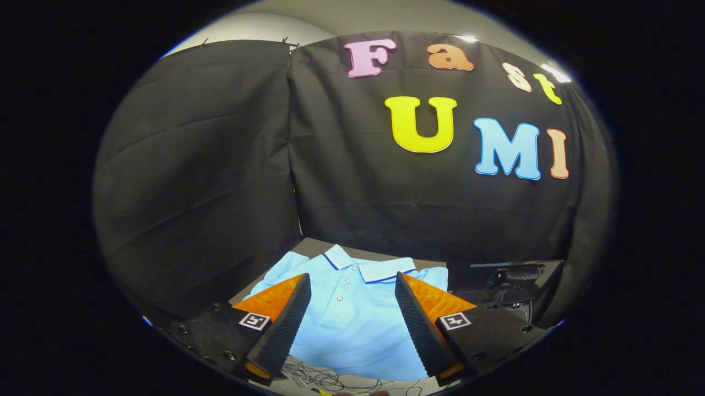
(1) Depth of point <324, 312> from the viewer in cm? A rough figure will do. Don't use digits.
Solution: Twenty-four centimetres.
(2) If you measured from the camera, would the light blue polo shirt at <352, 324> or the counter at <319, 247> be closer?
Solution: The light blue polo shirt.
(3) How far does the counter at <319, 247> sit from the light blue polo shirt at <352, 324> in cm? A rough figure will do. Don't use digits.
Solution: Twenty-six centimetres.
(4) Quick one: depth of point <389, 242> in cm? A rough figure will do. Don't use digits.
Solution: Ninety-one centimetres.
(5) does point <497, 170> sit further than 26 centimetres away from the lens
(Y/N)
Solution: Y.
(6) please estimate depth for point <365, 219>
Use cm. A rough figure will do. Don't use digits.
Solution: Ninety centimetres.
